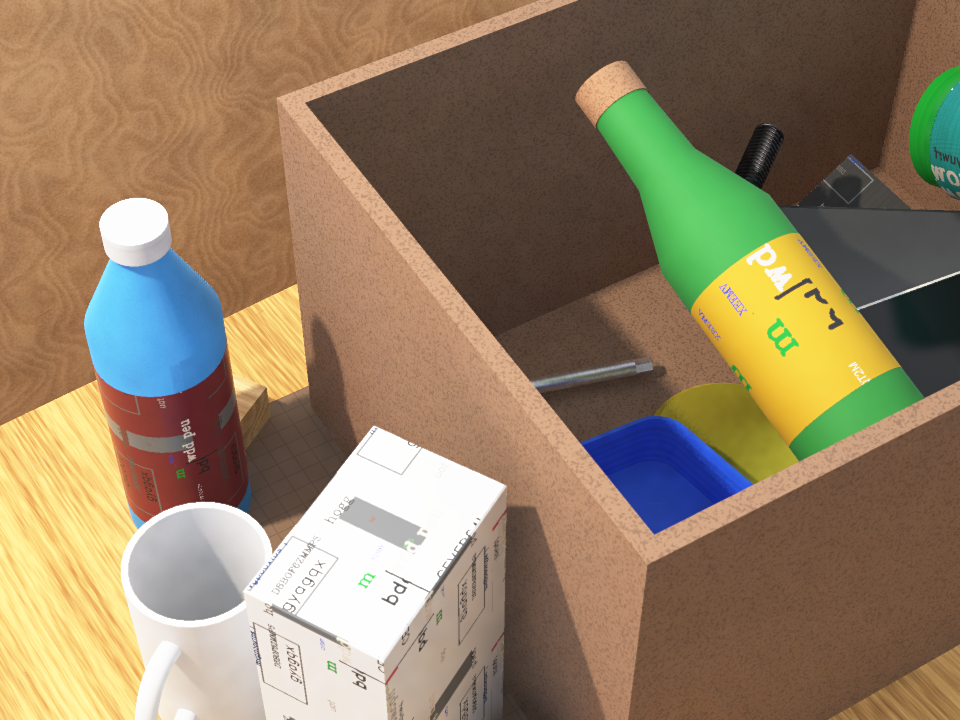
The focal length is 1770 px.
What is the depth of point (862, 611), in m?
0.776
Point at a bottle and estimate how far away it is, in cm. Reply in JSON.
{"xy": [749, 278], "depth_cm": 76.6}
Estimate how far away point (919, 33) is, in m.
1.011
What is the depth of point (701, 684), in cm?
73.6
